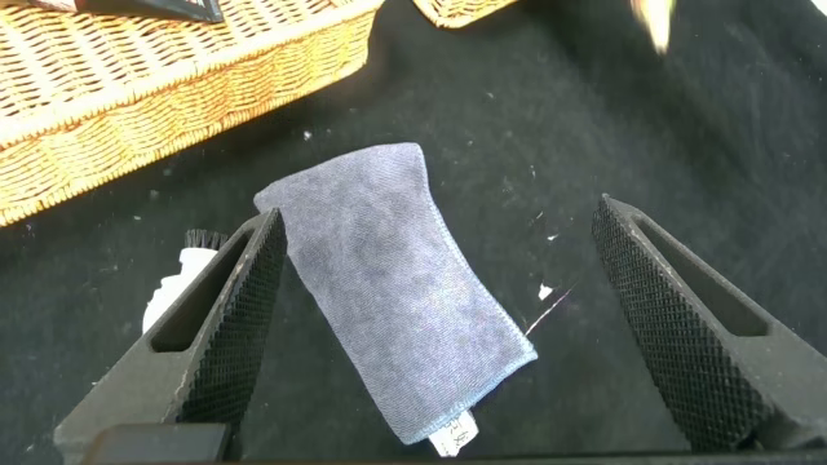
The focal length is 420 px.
longest side of the cloth located at <434, 342> = 17 cm
